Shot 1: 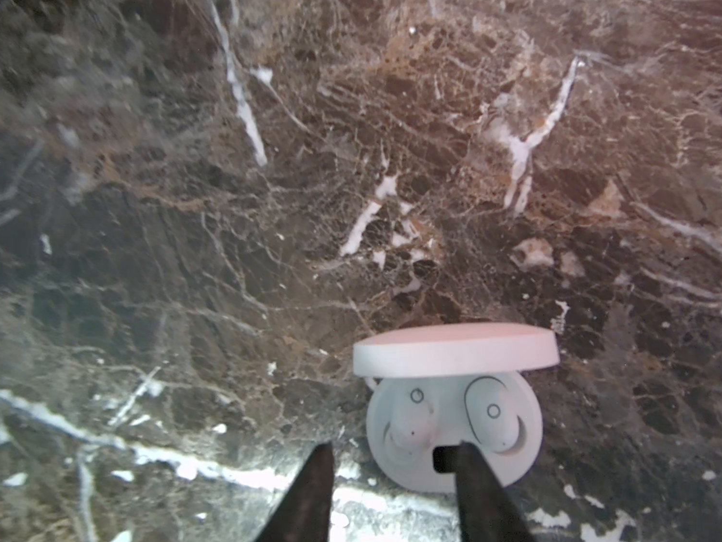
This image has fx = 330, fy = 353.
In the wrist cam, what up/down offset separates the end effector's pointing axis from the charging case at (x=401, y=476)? Down 20 millimeters
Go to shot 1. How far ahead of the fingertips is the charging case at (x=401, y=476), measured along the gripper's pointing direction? 9 millimeters
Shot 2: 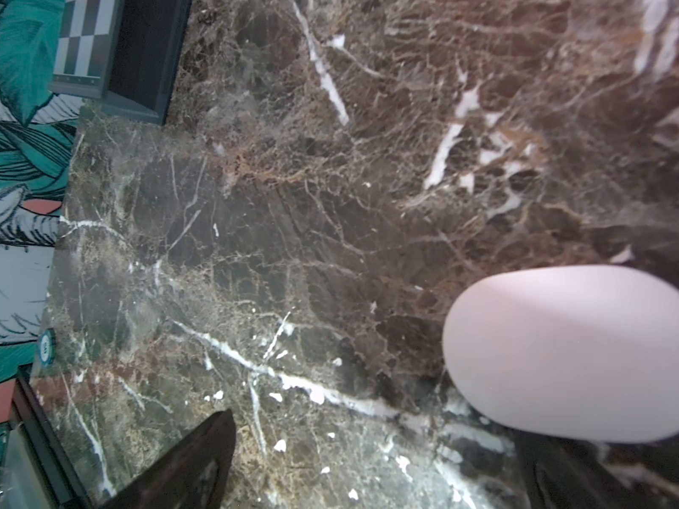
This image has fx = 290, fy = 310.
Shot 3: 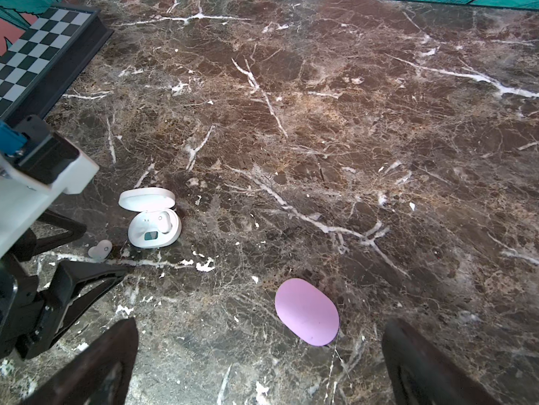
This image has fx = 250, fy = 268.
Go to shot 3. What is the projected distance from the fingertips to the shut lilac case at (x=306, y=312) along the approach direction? 90 millimeters
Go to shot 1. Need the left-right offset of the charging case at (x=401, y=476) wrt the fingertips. Right 4 millimeters
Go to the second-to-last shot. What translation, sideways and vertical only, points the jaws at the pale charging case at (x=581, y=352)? Right 53 millimeters, then up 37 millimeters
